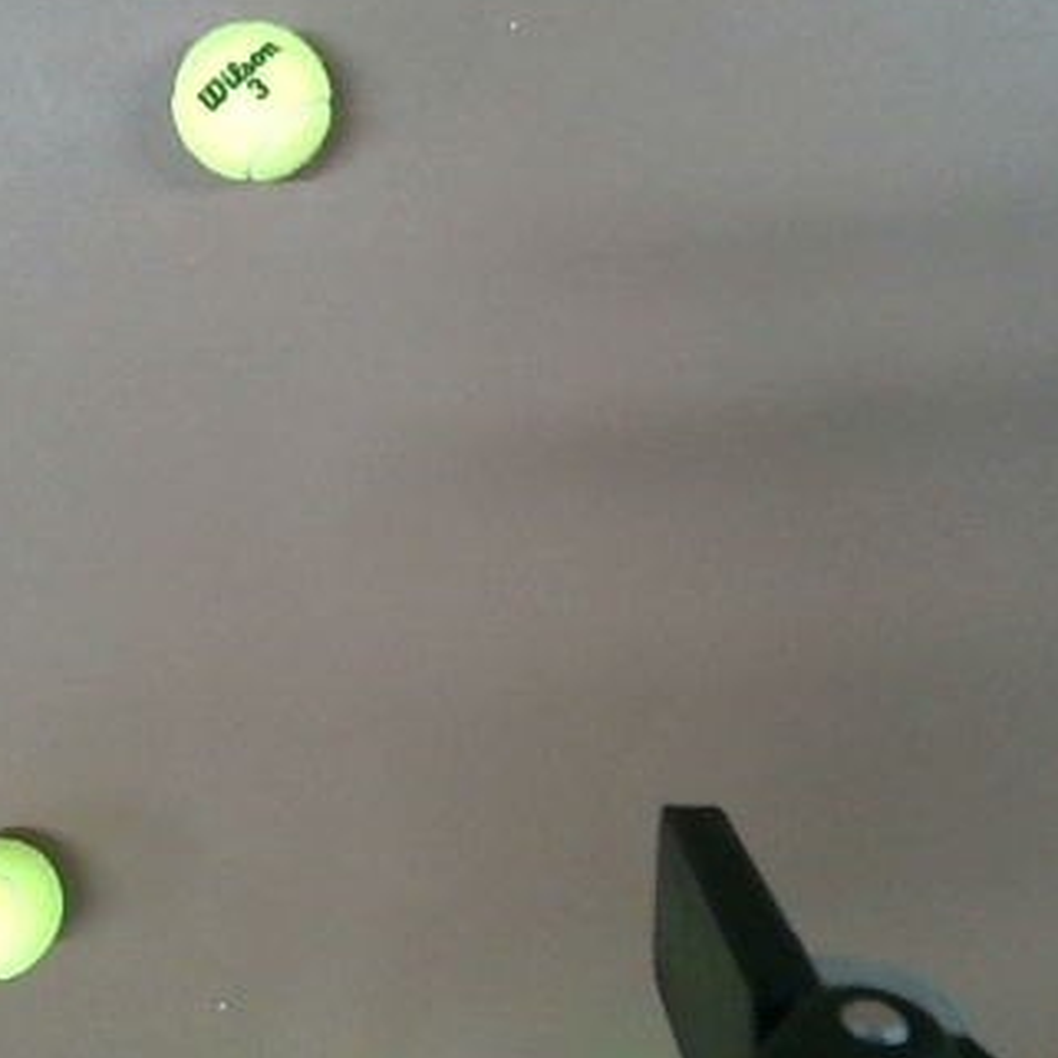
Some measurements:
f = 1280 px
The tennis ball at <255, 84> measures 6.7 centimetres across.
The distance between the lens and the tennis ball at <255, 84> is 53.3 centimetres.
